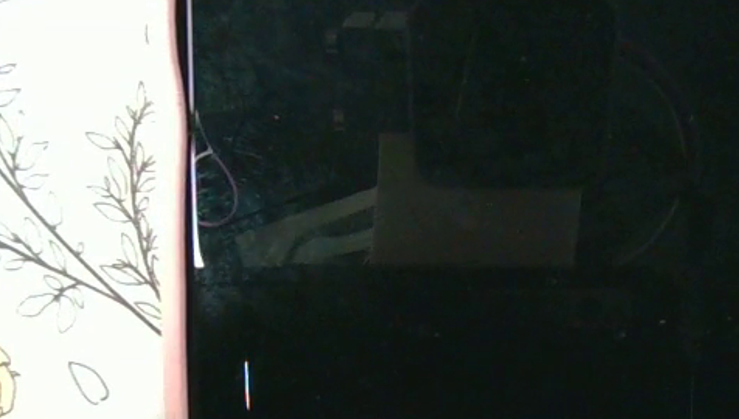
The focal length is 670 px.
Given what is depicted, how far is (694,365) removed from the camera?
83mm

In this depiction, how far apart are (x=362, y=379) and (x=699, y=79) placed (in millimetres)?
58

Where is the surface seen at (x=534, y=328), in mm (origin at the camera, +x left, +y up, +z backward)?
(-22, -16, -85)

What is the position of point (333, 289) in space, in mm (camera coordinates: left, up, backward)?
(5, -11, -88)

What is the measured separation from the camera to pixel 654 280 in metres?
0.08

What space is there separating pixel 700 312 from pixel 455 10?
50mm

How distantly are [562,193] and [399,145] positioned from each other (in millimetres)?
21

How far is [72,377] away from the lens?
0.10 meters

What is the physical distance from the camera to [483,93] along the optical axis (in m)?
0.08

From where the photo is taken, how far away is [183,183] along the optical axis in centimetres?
8.9

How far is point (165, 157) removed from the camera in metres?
0.09

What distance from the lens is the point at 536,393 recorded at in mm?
87

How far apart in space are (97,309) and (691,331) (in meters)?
0.08

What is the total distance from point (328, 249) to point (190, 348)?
0.078ft

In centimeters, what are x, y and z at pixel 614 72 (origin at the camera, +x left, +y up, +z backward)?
(-3.0, 1.7, -7.9)

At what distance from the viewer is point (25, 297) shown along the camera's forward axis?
95mm

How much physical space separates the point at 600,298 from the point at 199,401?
0.06 m

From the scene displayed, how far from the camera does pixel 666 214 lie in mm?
81
